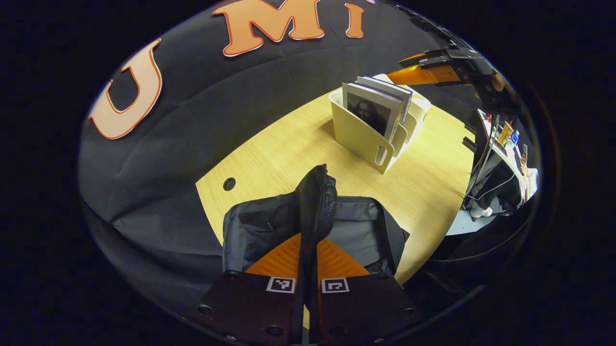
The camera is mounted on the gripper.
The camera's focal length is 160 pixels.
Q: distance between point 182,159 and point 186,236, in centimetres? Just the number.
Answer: 47.9
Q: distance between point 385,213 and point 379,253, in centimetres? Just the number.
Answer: 11.6
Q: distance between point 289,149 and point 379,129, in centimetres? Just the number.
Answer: 33.0
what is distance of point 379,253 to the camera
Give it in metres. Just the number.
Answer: 0.305
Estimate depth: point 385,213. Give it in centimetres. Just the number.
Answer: 32.5
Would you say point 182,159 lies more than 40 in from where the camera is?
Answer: No
